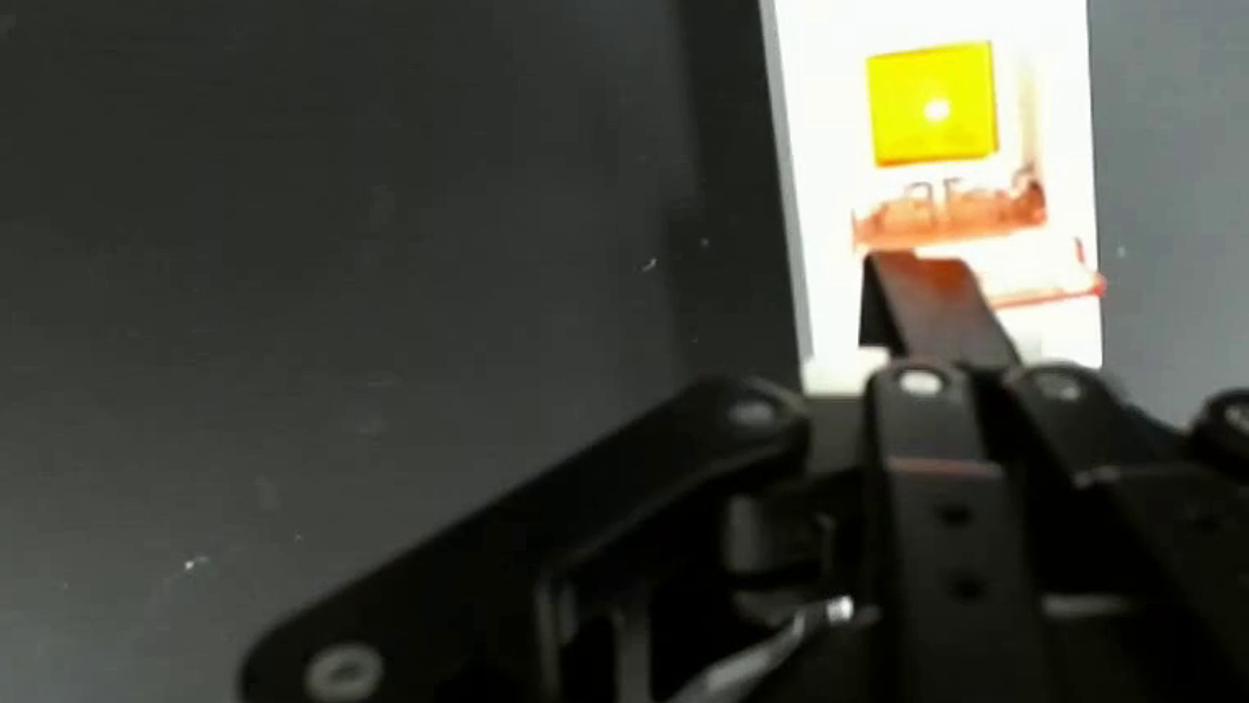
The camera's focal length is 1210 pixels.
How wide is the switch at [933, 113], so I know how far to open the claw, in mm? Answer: 20 millimeters
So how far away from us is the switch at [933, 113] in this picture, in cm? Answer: 19.7 centimeters
